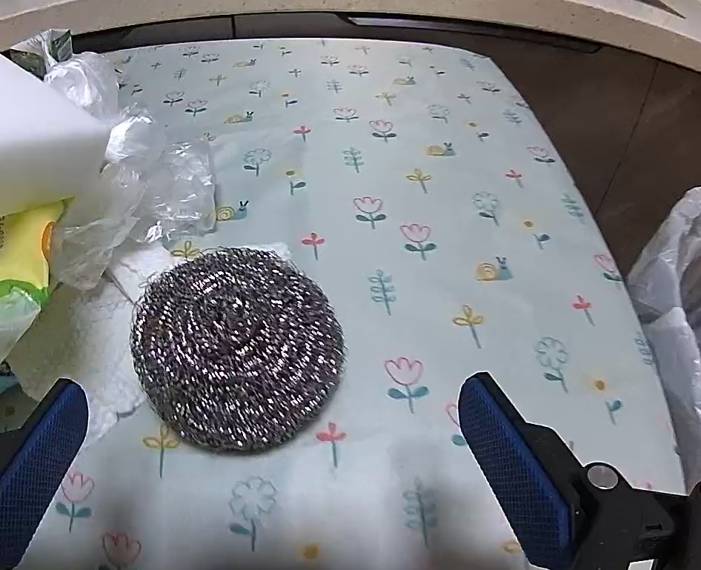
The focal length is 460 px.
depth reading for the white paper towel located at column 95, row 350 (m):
0.174
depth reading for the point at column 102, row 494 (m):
0.139
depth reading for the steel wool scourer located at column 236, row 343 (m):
0.146
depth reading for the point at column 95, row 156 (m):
0.150
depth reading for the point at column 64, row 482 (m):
0.138
